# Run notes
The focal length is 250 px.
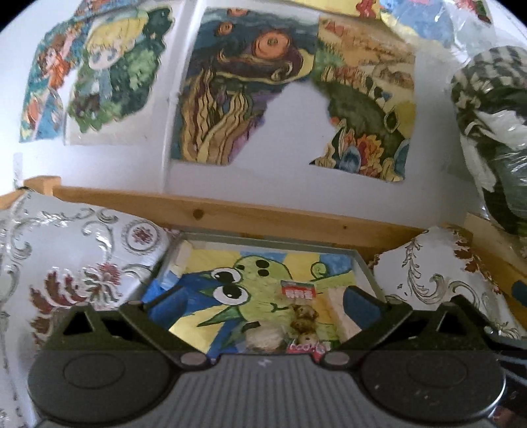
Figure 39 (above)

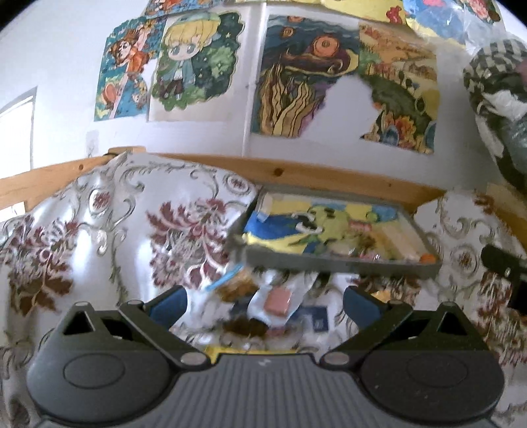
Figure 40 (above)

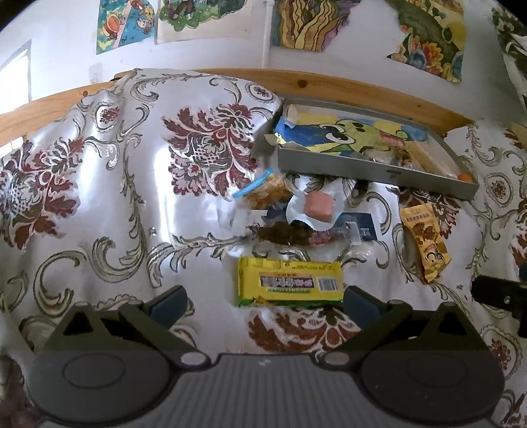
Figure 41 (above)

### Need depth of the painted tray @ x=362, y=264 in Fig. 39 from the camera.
The depth is 441mm.

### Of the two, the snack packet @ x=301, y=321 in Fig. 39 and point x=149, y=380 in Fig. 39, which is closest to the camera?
Pretty sure it's point x=149, y=380 in Fig. 39.

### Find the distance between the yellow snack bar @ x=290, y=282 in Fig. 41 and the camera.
226mm or so.

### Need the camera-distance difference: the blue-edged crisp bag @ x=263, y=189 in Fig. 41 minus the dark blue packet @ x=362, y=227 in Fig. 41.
Just about 66mm.

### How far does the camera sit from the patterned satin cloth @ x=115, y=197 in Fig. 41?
I'd estimate 249mm.

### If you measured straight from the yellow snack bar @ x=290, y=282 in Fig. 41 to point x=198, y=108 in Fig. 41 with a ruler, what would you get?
About 296mm apart.

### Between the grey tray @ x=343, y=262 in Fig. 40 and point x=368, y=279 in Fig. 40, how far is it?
They're about 59mm apart.

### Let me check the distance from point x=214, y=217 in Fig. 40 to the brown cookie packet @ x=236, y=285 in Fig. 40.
They're about 127mm apart.

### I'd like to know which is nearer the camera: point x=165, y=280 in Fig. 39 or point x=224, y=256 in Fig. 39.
Point x=165, y=280 in Fig. 39 is in front.

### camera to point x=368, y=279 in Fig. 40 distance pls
Approximately 373mm.

